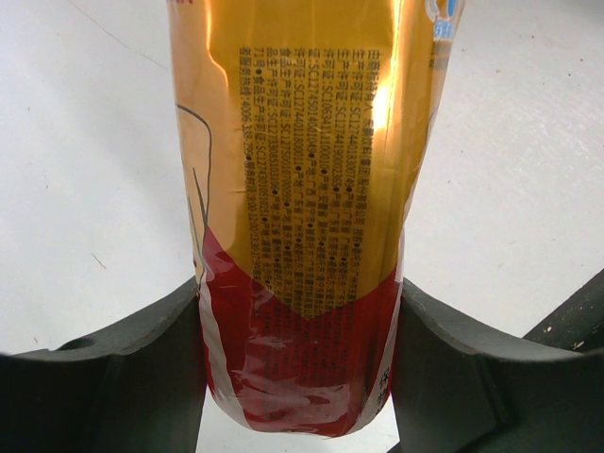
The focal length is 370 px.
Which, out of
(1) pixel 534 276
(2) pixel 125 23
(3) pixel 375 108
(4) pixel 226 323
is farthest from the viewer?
(2) pixel 125 23

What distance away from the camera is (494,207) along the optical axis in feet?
0.825

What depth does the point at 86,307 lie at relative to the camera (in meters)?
0.379

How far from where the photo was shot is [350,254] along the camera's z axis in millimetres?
88

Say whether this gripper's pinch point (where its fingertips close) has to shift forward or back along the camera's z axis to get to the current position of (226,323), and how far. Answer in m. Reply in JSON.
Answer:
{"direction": "back", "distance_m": 0.051}

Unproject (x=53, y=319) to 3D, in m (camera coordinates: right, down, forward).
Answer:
(-0.273, 0.098, 0.396)

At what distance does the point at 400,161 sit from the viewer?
81 millimetres

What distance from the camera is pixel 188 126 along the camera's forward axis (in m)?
0.080

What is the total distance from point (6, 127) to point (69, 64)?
115mm

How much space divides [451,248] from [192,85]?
22.9 centimetres

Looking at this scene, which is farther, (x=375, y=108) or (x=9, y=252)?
(x=9, y=252)

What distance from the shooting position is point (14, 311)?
1.367 ft

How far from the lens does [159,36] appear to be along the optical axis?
33.9 centimetres

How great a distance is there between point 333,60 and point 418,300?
0.068 meters

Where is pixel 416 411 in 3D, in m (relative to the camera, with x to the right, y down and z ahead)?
(0.029, 0.048, 0.097)

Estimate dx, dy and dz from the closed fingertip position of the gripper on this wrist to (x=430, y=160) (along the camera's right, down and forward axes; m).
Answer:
(0.092, -0.067, 0.114)

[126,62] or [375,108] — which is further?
[126,62]

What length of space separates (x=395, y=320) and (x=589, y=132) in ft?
0.698

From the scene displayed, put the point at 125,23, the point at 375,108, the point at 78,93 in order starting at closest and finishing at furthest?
the point at 375,108 < the point at 125,23 < the point at 78,93

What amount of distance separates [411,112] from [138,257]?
33.6cm

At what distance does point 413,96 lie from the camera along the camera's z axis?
76 mm

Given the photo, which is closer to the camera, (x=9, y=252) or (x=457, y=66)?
(x=457, y=66)

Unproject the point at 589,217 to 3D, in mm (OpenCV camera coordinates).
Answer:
(182, -8, 234)

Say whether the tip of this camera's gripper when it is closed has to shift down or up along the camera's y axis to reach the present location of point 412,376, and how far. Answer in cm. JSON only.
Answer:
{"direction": "down", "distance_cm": 2.2}

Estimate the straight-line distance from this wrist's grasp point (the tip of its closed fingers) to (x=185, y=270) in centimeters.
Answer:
21.6

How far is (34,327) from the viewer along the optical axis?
0.406 m

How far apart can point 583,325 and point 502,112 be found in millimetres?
149
